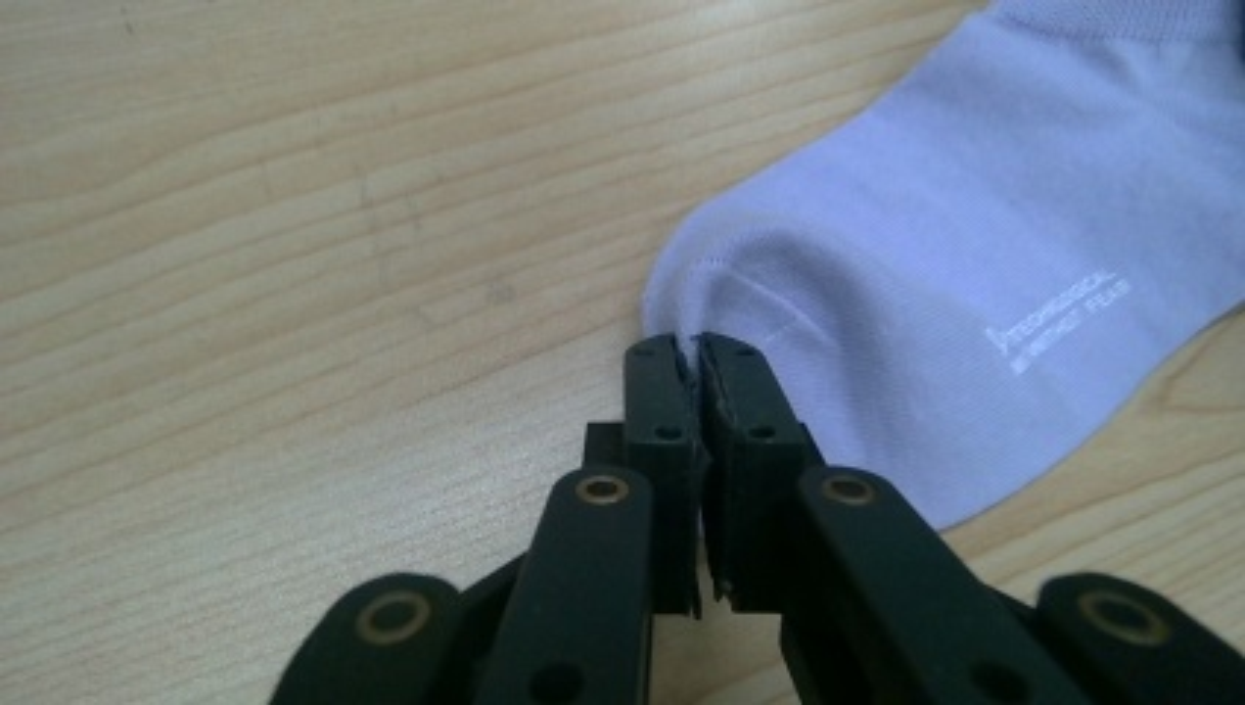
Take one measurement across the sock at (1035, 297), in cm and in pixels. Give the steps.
Physical size ≈ 8.0 cm
Opposite edges: (891, 94), (1115, 410)
Size in the image = √((1115 − 891)² + (410 − 94)²) = 387 px
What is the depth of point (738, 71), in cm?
15.4
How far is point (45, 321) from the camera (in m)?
0.119
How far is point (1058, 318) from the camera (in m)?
0.115
